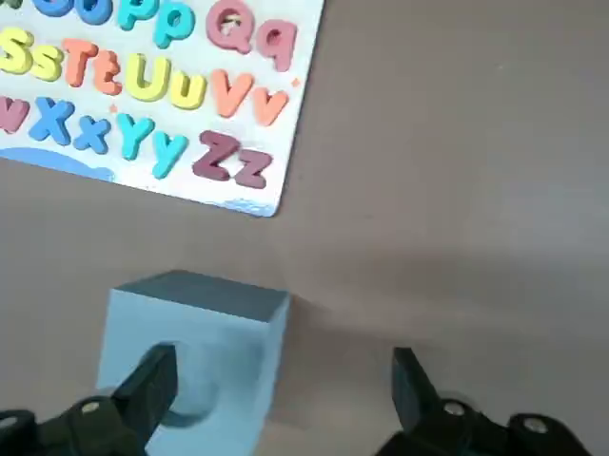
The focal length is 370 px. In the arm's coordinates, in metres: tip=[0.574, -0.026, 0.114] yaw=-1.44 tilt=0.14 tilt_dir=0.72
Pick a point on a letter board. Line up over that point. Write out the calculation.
Letter board: at (142, 105)
Spot straight below the gripper: (309, 300)
Error right in the image: about -0.122 m
Error up in the image: about 0.143 m
Image right, in the arm's axes = (cos(yaw), sin(yaw)) = (cos(-1.44), sin(-1.44)) = (0.130, -0.991)
Image up, in the arm's axes = (-sin(yaw), cos(yaw)) = (0.991, 0.130)
Move = error right * image right + error up * image up = -0.122 * (0.130, -0.991) + 0.143 * (0.991, 0.130) = (0.126, 0.139) m
New position = tip + move = (0.574, -0.026) + (0.126, 0.139) = (0.700, 0.113) m
Distance to move = sqrt(0.126^2 + 0.139^2) = 0.188 m
Lined up already (within 0.02 m)? 0.188 >= 0.02, so no
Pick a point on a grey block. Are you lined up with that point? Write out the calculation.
Grey block: at (213, 322)
Spot straight below the gripper: (309, 300)
Error right in the image: about -0.044 m
Error up in the image: about 0.003 m
Image right, in the arm's axes = (cos(yaw), sin(yaw)) = (cos(-1.44), sin(-1.44)) = (0.130, -0.991)
Image up, in the arm's axes = (-sin(yaw), cos(yaw)) = (0.991, 0.130)
Move = error right * image right + error up * image up = -0.044 * (0.130, -0.991) + 0.003 * (0.991, 0.130) = (-0.003, 0.044) m
New position = tip + move = (0.574, -0.026) + (-0.003, 0.044) = (0.571, 0.018) m
Distance to move = sqrt((-0.003)^2 + 0.044^2) = 0.044 m
Lined up (within 0.02 m)? 0.044 >= 0.02, so no
